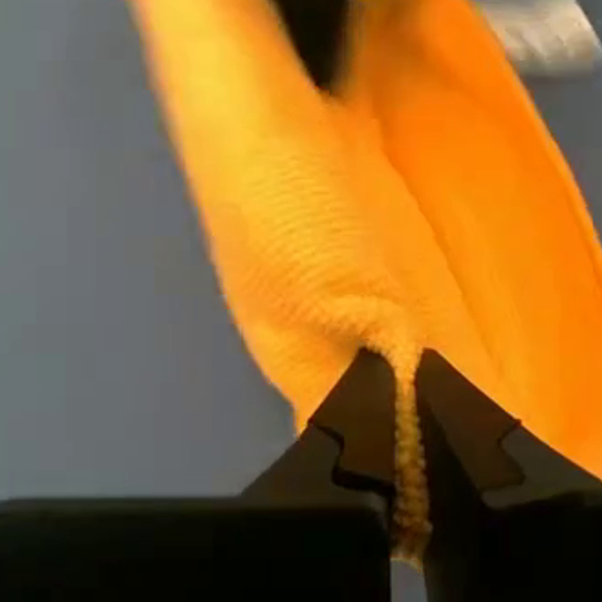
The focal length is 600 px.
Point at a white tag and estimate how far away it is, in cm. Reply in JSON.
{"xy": [538, 19], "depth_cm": 17.5}
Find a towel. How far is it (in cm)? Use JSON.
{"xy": [405, 244], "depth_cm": 14.0}
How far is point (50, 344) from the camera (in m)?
0.174
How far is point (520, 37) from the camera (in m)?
0.174
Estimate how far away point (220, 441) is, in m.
0.151
